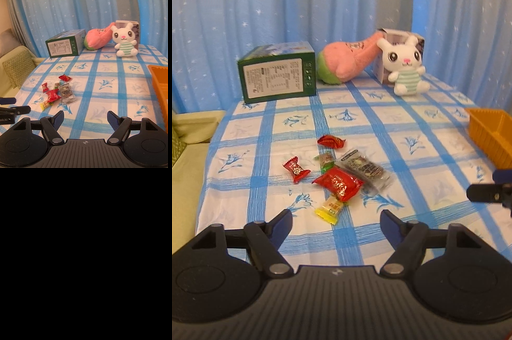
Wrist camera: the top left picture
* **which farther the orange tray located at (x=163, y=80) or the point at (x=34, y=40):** the point at (x=34, y=40)
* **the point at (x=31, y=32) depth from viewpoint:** 1070 mm
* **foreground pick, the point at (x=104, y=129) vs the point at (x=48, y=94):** the point at (x=104, y=129)
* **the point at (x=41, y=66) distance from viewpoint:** 542 mm
